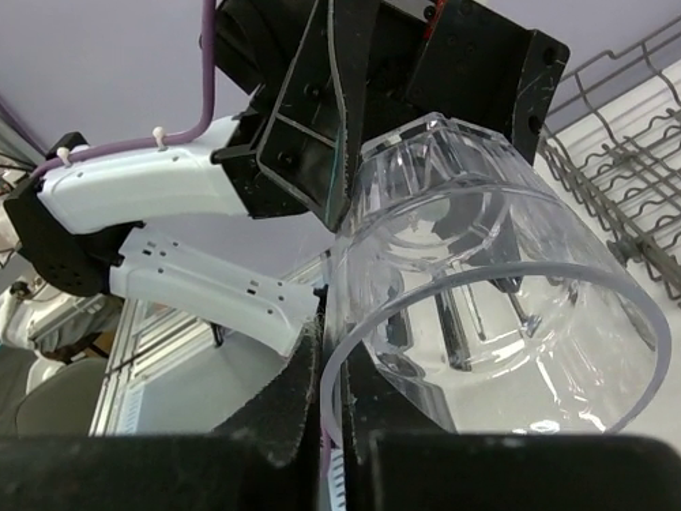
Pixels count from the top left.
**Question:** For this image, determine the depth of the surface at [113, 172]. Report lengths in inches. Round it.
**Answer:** 16 inches

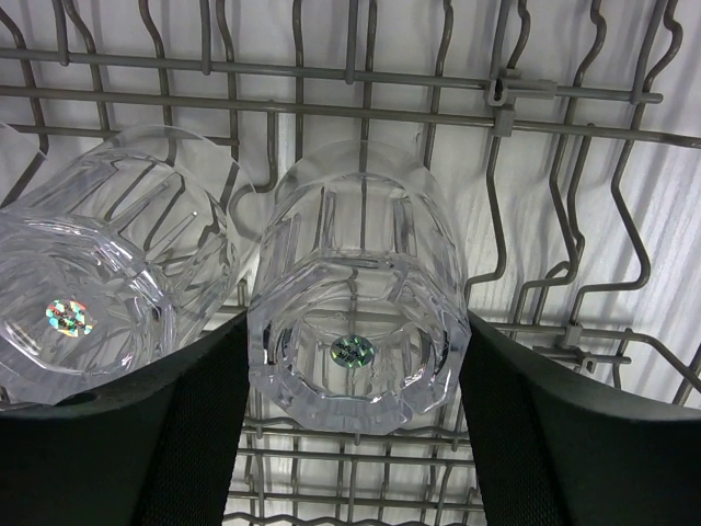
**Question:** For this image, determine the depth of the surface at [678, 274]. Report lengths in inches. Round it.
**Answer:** 8 inches

